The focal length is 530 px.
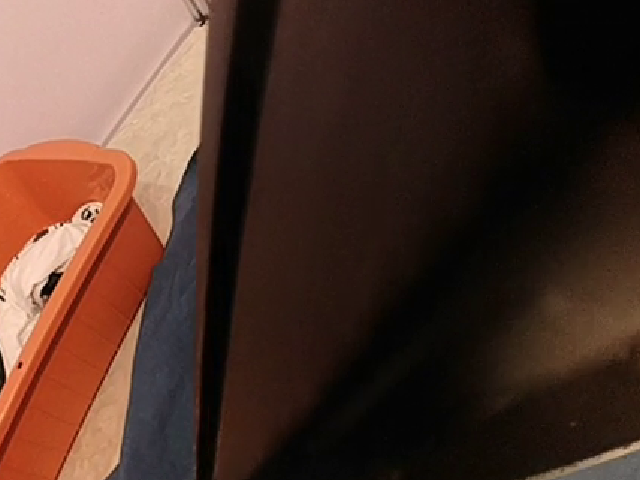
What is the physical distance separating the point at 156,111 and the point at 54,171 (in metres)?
0.194

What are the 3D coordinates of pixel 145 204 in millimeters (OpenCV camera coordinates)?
(-182, -38, 534)

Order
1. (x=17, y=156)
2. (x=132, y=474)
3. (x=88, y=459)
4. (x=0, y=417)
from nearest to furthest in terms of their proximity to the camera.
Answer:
(x=0, y=417) → (x=132, y=474) → (x=88, y=459) → (x=17, y=156)

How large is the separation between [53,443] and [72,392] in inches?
1.83

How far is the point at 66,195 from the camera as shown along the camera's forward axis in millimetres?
501

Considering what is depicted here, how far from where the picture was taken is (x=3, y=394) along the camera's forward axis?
30.8 cm

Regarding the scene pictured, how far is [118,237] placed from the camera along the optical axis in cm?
40.1

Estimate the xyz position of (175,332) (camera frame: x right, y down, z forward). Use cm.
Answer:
(-11.2, 7.2, 39.5)

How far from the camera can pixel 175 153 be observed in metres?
0.562

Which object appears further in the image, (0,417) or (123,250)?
(123,250)

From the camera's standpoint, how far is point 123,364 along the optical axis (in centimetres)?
42.3

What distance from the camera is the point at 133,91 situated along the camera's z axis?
2.328 feet

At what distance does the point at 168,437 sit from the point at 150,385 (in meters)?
0.042

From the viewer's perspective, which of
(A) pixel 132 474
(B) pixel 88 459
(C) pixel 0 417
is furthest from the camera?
(B) pixel 88 459

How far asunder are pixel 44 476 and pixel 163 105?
45.5 centimetres

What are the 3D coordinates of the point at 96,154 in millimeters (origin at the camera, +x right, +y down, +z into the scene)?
(-193, -74, 425)

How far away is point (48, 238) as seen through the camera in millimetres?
450

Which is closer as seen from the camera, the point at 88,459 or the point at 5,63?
the point at 88,459

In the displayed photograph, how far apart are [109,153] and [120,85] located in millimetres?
324

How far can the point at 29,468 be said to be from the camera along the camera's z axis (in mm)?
342

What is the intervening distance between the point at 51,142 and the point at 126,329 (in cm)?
20.5

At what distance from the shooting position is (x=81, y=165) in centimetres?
44.1
